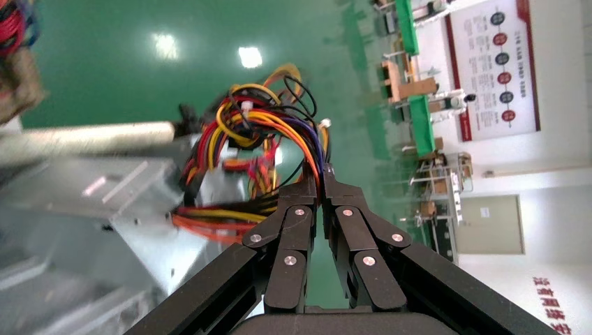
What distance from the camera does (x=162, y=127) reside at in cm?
40.4

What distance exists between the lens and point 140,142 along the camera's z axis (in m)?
0.375

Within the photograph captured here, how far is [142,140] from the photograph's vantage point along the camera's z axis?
1.234 feet

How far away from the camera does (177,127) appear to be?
426mm

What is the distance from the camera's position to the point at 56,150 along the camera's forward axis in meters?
0.302

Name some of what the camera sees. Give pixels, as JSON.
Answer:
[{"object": "box", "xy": [105, 202]}]

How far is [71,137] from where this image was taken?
1.027 ft
